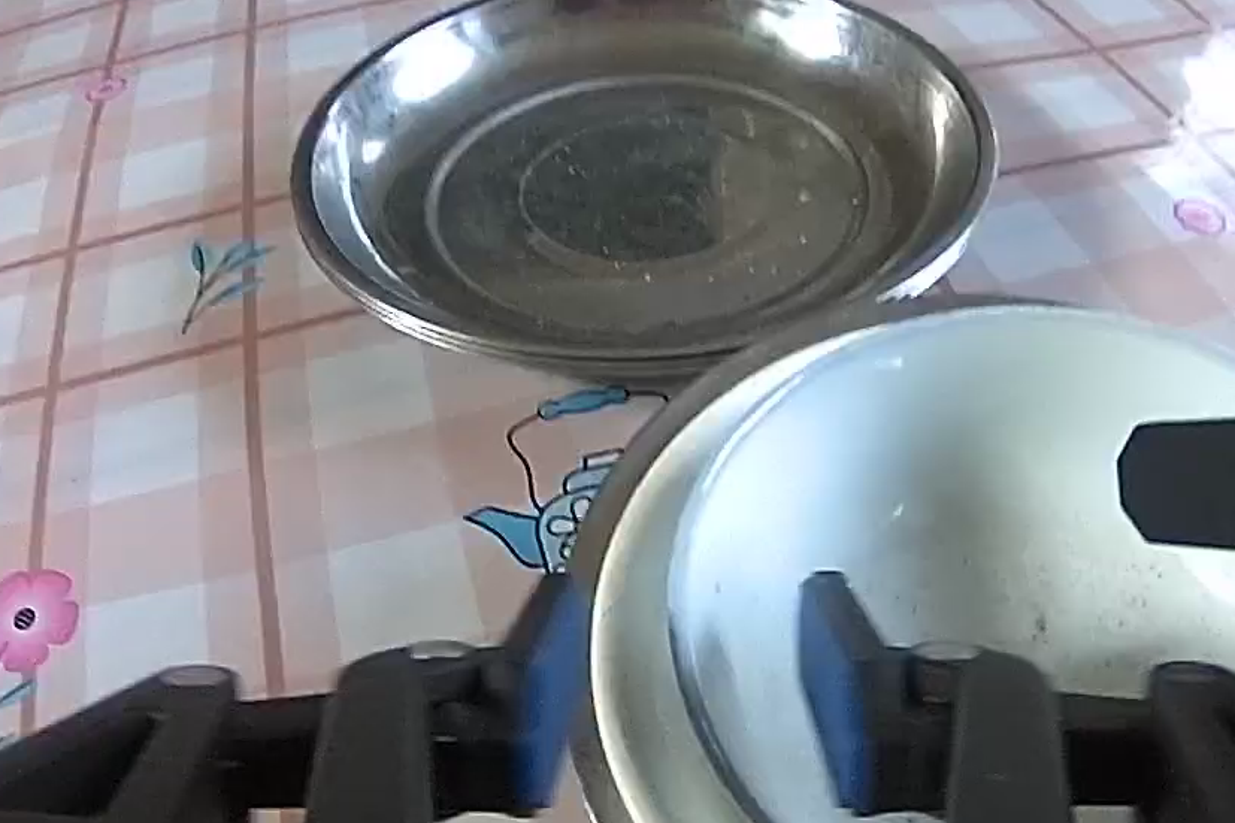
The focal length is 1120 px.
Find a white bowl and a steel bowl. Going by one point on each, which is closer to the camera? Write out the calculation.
White bowl: at (940, 462), depth ≈ 18.2 cm
Steel bowl: at (608, 172), depth ≈ 34.6 cm
Compare the depths: 18.2 < 34.6
Answer: white bowl
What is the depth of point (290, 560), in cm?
25.0
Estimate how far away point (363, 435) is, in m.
0.28
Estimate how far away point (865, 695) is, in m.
0.10
